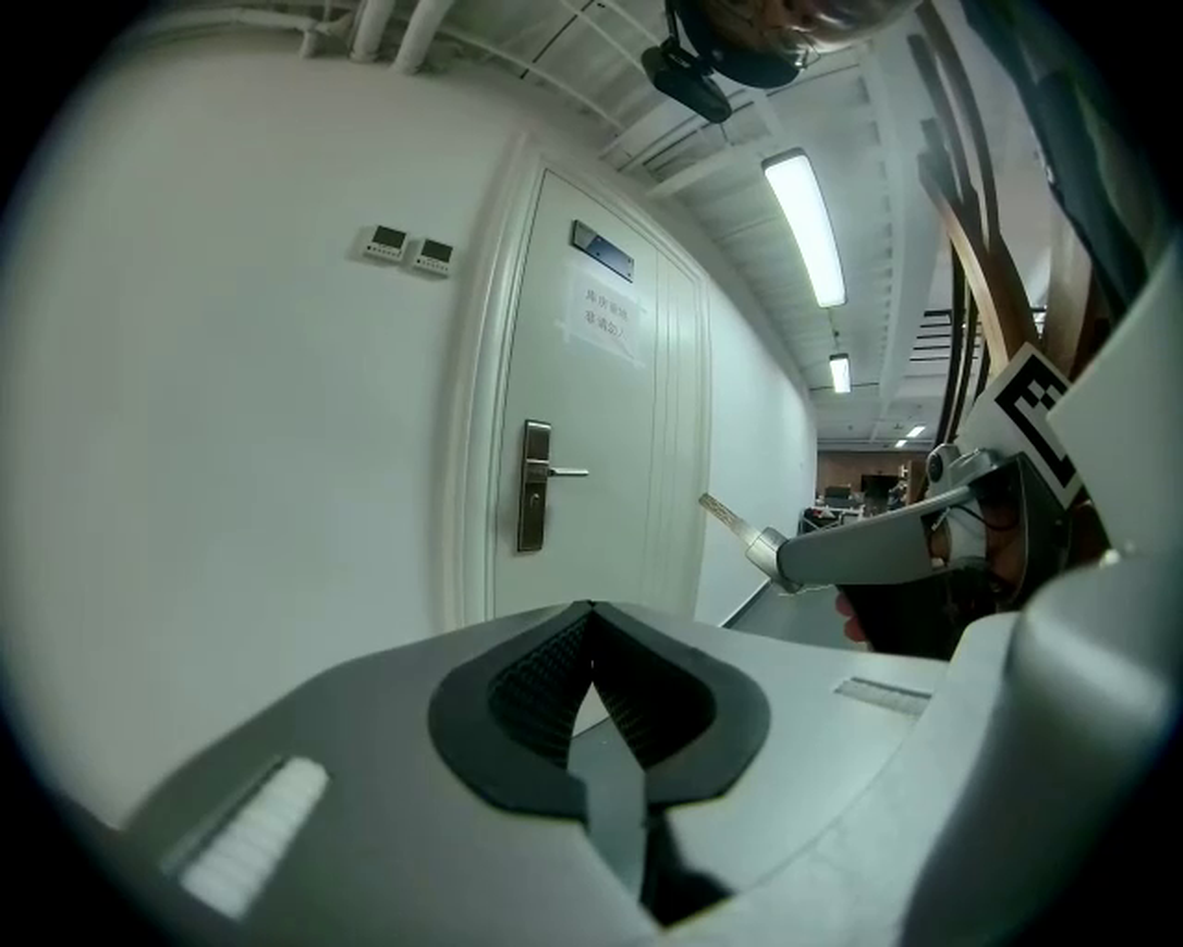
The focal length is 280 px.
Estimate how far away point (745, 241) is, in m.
1.351
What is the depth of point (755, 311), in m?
1.842
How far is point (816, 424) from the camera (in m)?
3.467
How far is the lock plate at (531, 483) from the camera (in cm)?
70.7
